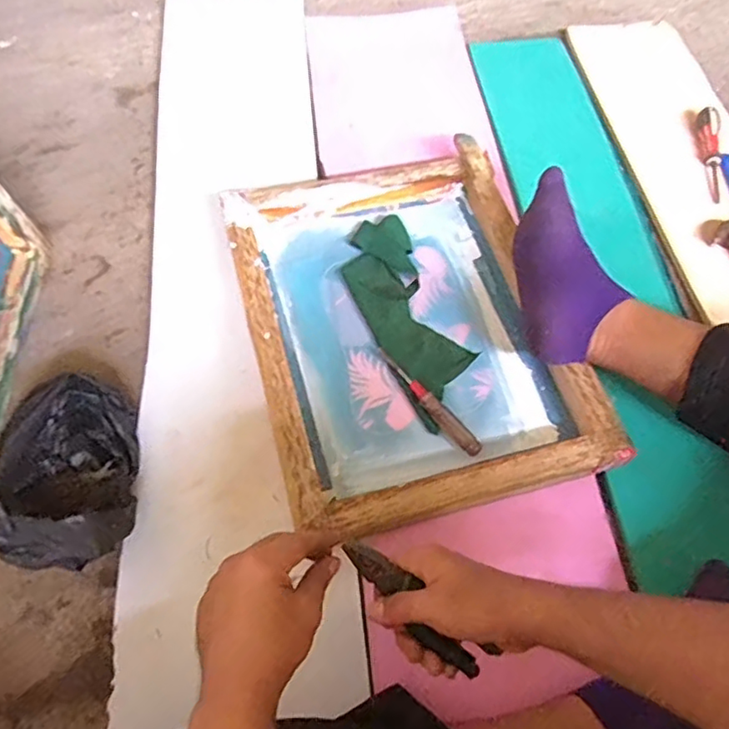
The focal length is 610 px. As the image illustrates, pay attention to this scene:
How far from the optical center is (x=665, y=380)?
62.2 centimetres

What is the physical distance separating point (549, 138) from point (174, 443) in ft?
2.274

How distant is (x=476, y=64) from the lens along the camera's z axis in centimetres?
96.7

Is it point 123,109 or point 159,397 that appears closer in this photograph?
point 159,397

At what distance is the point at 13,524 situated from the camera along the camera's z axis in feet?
1.860

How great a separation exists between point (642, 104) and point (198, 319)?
718 mm

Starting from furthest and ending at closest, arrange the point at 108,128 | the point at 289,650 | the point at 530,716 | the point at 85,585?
the point at 108,128 > the point at 85,585 > the point at 530,716 > the point at 289,650

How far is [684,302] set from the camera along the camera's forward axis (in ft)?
2.486

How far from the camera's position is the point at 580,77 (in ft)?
3.116

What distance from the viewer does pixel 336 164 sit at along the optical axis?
0.879 m

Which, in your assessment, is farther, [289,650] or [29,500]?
[29,500]

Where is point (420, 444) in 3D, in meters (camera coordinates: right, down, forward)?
(0.063, 0.090, 0.675)

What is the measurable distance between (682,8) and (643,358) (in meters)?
0.772

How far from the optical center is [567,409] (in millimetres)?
699

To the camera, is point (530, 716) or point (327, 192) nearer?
point (530, 716)

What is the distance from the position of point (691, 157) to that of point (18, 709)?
3.432 feet

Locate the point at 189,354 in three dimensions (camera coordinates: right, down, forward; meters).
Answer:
(-0.209, -0.011, 0.731)

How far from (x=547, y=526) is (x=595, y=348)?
0.657 ft

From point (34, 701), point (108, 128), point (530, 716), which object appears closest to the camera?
point (530, 716)

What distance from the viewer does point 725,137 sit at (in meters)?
0.861

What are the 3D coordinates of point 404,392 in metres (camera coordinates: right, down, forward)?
(0.046, 0.032, 0.704)

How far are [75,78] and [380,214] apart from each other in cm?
56.9

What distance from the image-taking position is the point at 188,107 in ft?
3.015
